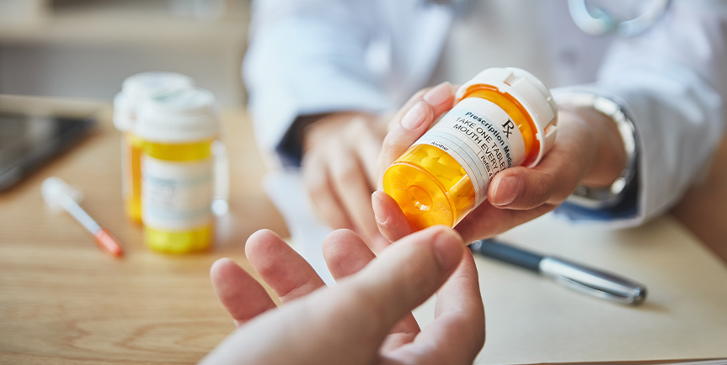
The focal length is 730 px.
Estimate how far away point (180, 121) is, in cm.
37.8
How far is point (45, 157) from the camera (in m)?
0.503
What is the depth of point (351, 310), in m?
0.222
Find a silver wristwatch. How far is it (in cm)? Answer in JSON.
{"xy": [628, 145], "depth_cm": 40.2}
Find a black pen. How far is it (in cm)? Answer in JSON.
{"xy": [566, 272], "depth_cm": 36.3}
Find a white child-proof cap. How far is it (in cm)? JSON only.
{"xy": [526, 98], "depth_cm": 28.3}
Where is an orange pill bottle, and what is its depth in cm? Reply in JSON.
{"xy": [473, 146], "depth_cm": 26.9}
